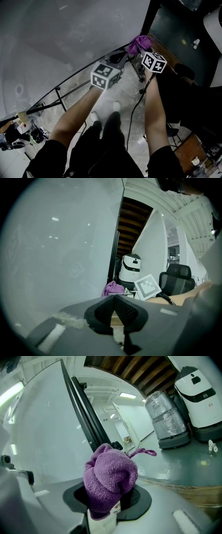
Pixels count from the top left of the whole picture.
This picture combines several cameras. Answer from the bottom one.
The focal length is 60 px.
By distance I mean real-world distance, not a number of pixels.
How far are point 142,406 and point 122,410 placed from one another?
2445mm

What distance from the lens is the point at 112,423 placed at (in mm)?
2335

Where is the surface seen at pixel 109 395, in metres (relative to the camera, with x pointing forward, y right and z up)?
(1.989, -0.044, 1.989)

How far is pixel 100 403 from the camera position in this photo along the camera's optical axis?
221.3cm

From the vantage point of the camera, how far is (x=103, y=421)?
7.033 ft

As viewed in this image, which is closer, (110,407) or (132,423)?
(110,407)

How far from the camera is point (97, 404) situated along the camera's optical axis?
6.945 ft

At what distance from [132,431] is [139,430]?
3.425 ft

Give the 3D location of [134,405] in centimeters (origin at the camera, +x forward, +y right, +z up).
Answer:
(335.9, 156.3, 255.9)

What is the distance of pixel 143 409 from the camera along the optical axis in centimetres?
372.6

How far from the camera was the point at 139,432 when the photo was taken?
3.07 metres

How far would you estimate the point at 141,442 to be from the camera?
2656 millimetres

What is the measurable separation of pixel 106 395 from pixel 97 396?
0.38m

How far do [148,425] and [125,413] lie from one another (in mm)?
2111

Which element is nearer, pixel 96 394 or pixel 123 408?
pixel 96 394

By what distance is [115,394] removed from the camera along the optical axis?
207.3 centimetres
